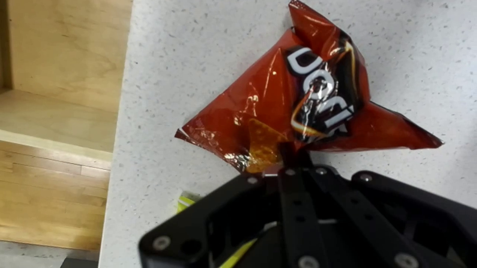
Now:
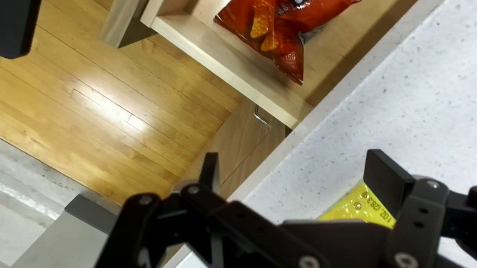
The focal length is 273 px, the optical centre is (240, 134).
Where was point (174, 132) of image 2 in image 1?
hidden
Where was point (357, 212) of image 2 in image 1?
hidden
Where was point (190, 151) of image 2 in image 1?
hidden
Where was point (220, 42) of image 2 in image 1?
[40, 103]
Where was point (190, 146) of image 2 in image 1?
hidden
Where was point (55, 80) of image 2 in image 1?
out of view
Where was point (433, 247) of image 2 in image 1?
on the gripper
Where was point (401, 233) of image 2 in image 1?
on the gripper
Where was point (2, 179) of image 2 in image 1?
out of view
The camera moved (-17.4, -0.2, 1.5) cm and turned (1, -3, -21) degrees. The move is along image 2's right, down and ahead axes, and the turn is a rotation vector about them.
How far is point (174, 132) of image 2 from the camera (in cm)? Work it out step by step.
Match in image 1: hidden, so can't triangulate
Depth ~ 140.8 cm
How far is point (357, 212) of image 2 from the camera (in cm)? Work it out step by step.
Match in image 1: hidden, so can't triangulate
Depth ~ 23.2 cm
